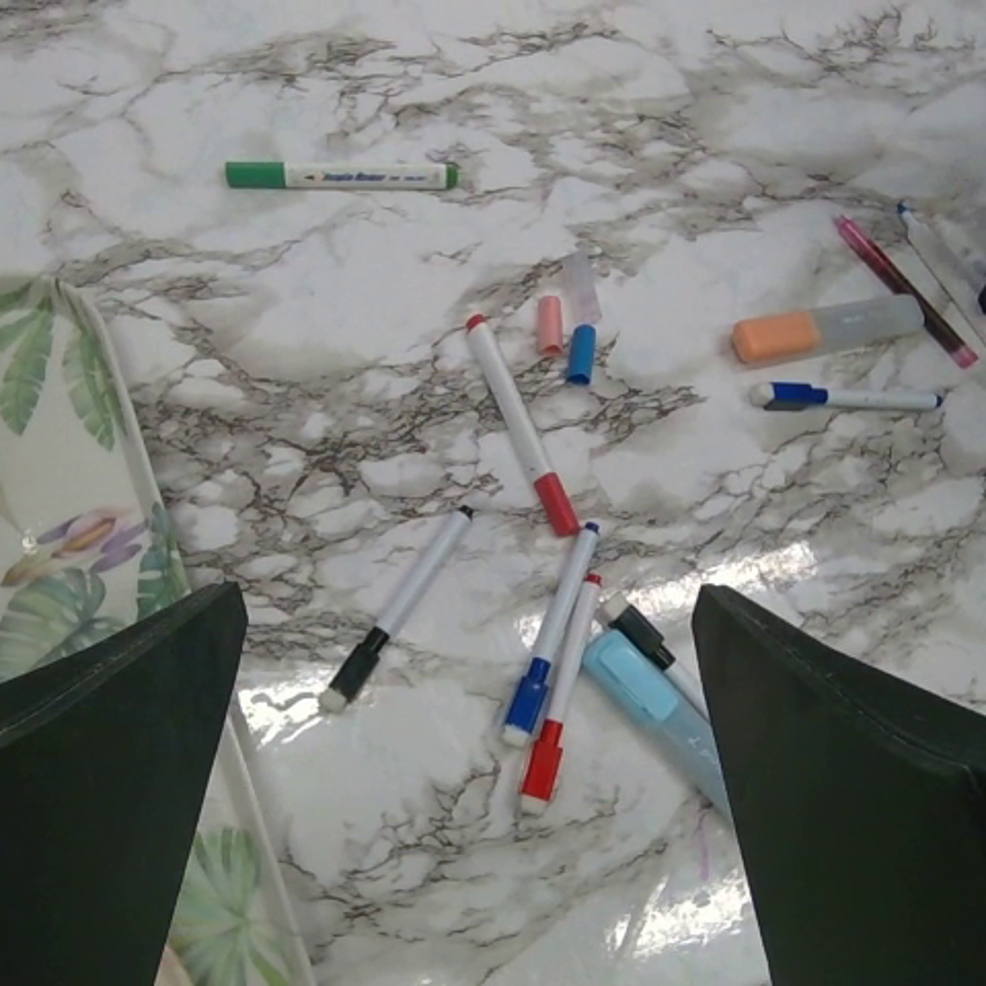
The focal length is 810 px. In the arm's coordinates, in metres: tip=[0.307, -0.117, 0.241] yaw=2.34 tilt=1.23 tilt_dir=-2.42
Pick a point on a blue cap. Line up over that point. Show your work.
Blue cap: pixel (531, 693)
Where the gripper would land: (413, 719)
Error right in the image ≈ 0.051 m
Error up in the image ≈ 0.011 m
Image right, in the arm's axes = (cos(yaw), sin(yaw)) = (cos(2.34), sin(2.34)) = (-0.696, 0.718)
Image up, in the arm's axes = (-sin(yaw), cos(yaw)) = (-0.718, -0.696)
Move = error right × image right + error up × image up = 0.051 × (-0.696, 0.718) + 0.011 × (-0.718, -0.696) = (-0.043, 0.029) m
Target = tip + move = (0.307, -0.117) + (-0.043, 0.029) = (0.264, -0.088) m
Distance to move = √((-0.043)² + 0.029²) = 0.052 m
Lined up before the move (within 0.02 m)? 0.052 ≥ 0.02, so no
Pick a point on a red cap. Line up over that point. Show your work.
Red cap: pixel (549, 487)
Where the gripper would land: (413, 719)
Error right in the image ≈ 0.061 m
Error up in the image ≈ 0.109 m
Image right, in the arm's axes = (cos(yaw), sin(yaw)) = (cos(2.34), sin(2.34)) = (-0.696, 0.718)
Image up, in the arm's axes = (-sin(yaw), cos(yaw)) = (-0.718, -0.696)
Move = error right × image right + error up × image up = 0.061 × (-0.696, 0.718) + 0.109 × (-0.718, -0.696) = (-0.121, -0.032) m
Target = tip + move = (0.307, -0.117) + (-0.121, -0.032) = (0.186, -0.149) m
Distance to move = √((-0.121)² + (-0.032)²) = 0.125 m
Lined up before the move (within 0.02 m)? 0.125 ≥ 0.02, so no
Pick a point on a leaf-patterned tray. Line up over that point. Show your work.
Leaf-patterned tray: pixel (7, 533)
Where the gripper would land: (413, 719)
Error right in the image ≈ -0.182 m
Error up in the image ≈ 0.076 m
Image right, in the arm's axes = (cos(yaw), sin(yaw)) = (cos(2.34), sin(2.34)) = (-0.696, 0.718)
Image up, in the arm's axes = (-sin(yaw), cos(yaw)) = (-0.718, -0.696)
Move = error right × image right + error up × image up = -0.182 × (-0.696, 0.718) + 0.076 × (-0.718, -0.696) = (0.072, -0.184) m
Target = tip + move = (0.307, -0.117) + (0.072, -0.184) = (0.379, -0.301) m
Distance to move = √(0.072² + (-0.184)²) = 0.198 m
Lined up before the move (within 0.02 m)? 0.198 ≥ 0.02, so no
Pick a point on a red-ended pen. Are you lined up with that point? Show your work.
Red-ended pen: pixel (851, 231)
Where the gripper would land: (413, 719)
Error right in the image ≈ 0.247 m
Error up in the image ≈ 0.283 m
Image right, in the arm's axes = (cos(yaw), sin(yaw)) = (cos(2.34), sin(2.34)) = (-0.696, 0.718)
Image up, in the arm's axes = (-sin(yaw), cos(yaw)) = (-0.718, -0.696)
Move = error right × image right + error up × image up = 0.247 × (-0.696, 0.718) + 0.283 × (-0.718, -0.696) = (-0.375, -0.020) m
Target = tip + move = (0.307, -0.117) + (-0.375, -0.020) = (-0.068, -0.137) m
Distance to move = √((-0.375)² + (-0.020)²) = 0.376 m
Lined up (within 0.02 m)? 0.376 ≥ 0.02, so no
